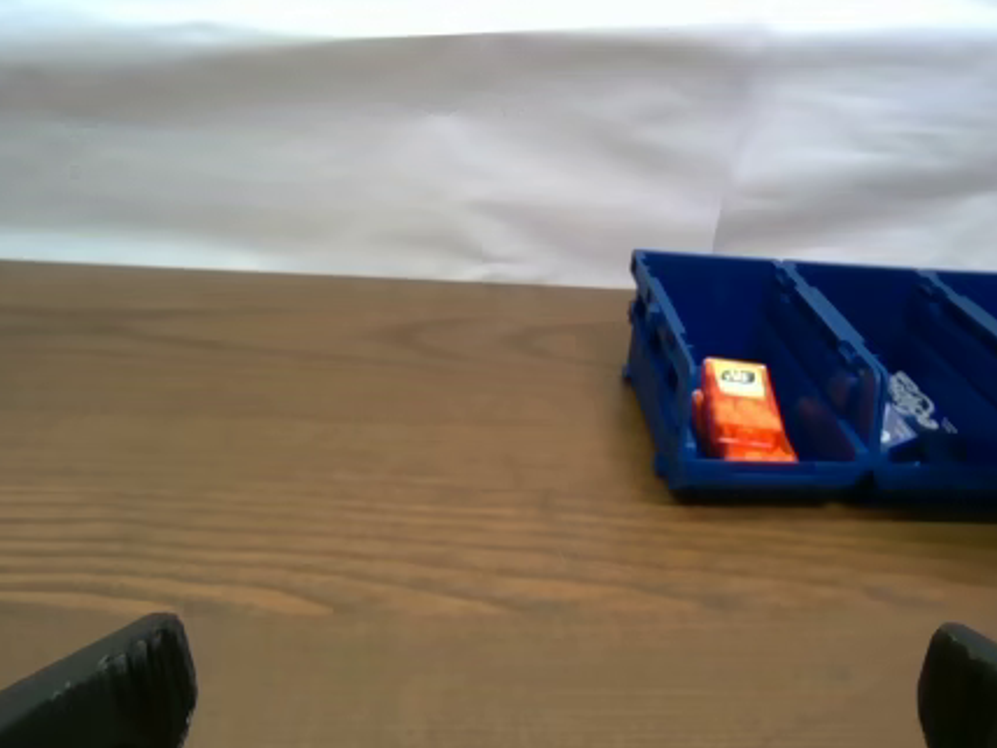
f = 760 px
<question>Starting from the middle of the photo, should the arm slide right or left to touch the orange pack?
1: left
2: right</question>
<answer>2</answer>
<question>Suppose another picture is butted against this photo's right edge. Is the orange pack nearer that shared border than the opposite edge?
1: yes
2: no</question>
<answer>1</answer>
